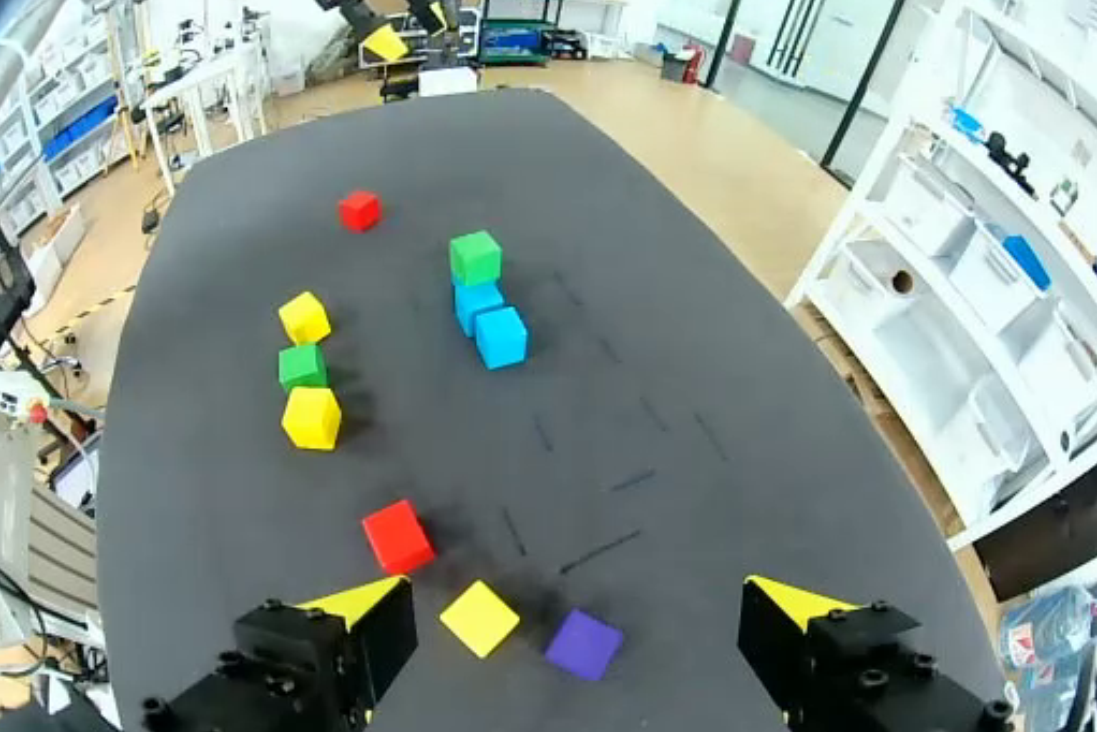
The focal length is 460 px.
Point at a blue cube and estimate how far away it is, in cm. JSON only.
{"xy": [501, 331], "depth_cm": 31.3}
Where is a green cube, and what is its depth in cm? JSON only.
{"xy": [477, 256], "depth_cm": 31.0}
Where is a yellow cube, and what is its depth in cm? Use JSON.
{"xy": [477, 617], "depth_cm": 21.2}
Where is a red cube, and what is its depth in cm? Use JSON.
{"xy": [396, 535], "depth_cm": 22.6}
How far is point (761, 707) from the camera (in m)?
0.235
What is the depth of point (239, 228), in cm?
37.1
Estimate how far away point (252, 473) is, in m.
0.250
